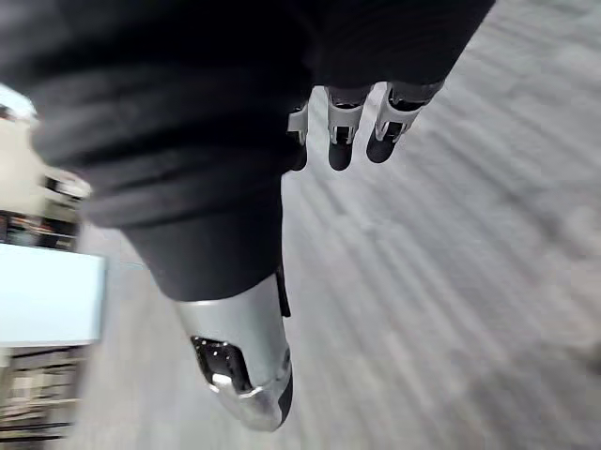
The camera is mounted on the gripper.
> I'd like the distance from the camera to the spot at pixel (459, 192). Report lengths in inches.
Approximately 22.3 inches
> how far apart the spot at pixel (456, 43) and the spot at pixel (257, 255)
Report lengths in inches.
Approximately 3.1 inches
> Check whether the distance from the camera to the spot at pixel (408, 210) exceeds 39 inches.
No
> The spot at pixel (431, 22) to the spot at pixel (408, 210), how far? Report lengths in inches.
Approximately 24.5 inches
